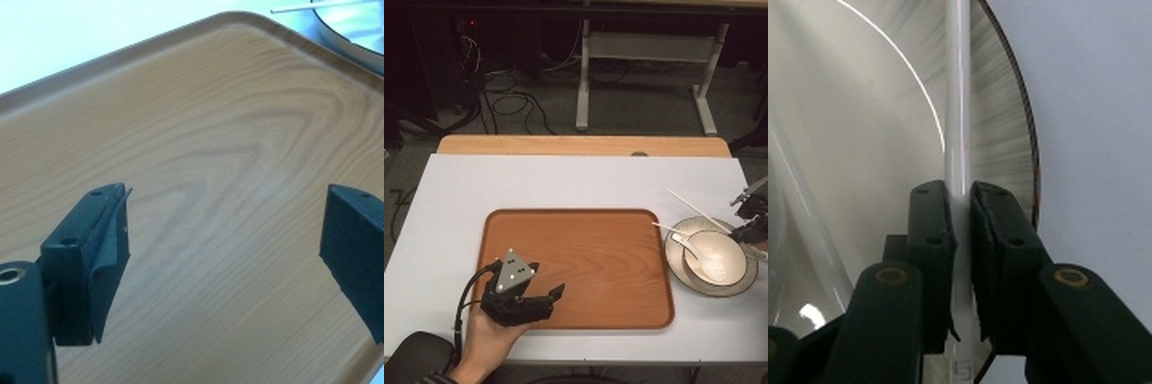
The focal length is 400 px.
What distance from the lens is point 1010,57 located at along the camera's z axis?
0.360 feet

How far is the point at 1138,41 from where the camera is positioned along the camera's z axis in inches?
5.90

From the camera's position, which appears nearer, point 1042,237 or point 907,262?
point 907,262

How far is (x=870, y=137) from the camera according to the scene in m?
0.124

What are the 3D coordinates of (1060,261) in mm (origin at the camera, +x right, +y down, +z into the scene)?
(35, 25, 144)

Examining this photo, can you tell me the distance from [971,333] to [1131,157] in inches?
3.71

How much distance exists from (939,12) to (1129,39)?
0.080 metres

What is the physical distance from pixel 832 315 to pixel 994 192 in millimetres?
68

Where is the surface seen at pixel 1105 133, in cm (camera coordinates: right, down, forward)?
(5.2, -2.1, 14.7)

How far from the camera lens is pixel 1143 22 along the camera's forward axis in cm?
15.0

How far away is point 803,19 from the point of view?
11.9 centimetres

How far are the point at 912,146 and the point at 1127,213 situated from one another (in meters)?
0.082

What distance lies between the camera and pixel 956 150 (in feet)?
0.321

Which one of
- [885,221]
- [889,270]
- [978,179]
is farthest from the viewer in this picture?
[885,221]

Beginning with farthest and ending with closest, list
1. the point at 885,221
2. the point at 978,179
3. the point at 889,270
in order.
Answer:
the point at 885,221, the point at 978,179, the point at 889,270

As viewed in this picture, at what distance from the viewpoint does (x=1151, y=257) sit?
0.151 meters

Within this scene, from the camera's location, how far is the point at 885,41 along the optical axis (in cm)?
12.1

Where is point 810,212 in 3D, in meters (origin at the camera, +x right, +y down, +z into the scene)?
(-0.047, 0.006, 0.121)

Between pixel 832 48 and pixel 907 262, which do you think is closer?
pixel 907 262

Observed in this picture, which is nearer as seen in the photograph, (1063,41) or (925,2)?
(925,2)

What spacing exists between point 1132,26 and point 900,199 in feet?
0.345

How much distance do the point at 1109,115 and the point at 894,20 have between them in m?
0.082

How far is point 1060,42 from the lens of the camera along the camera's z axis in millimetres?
144
